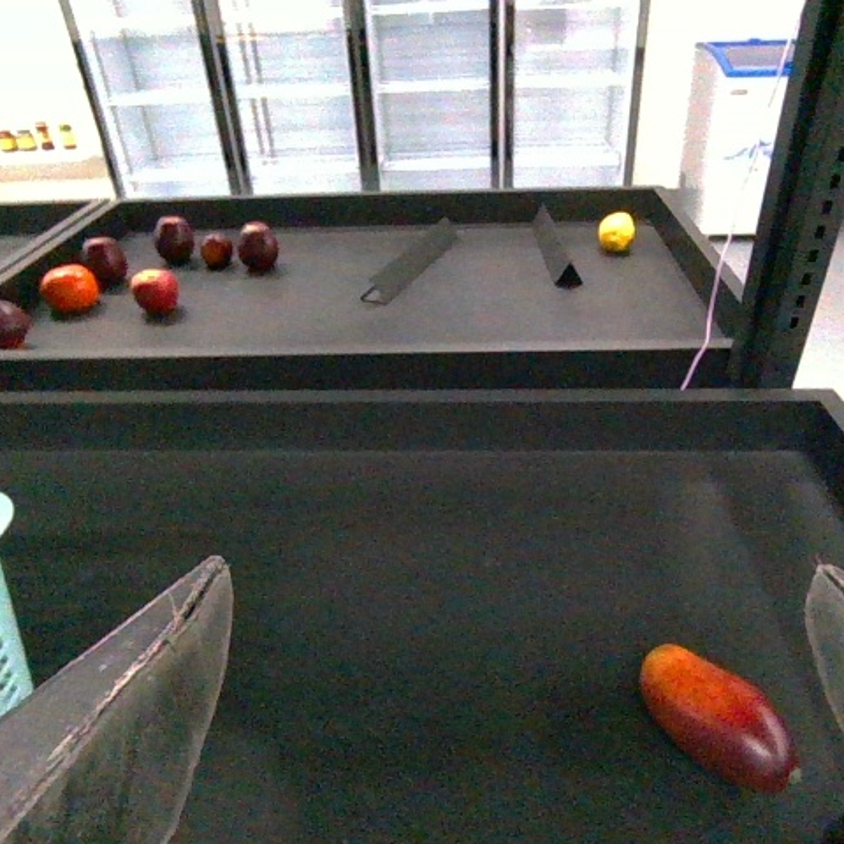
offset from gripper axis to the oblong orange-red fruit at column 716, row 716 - 166 mm to the right / 337 mm down
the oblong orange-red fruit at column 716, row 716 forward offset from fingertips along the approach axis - 238 mm
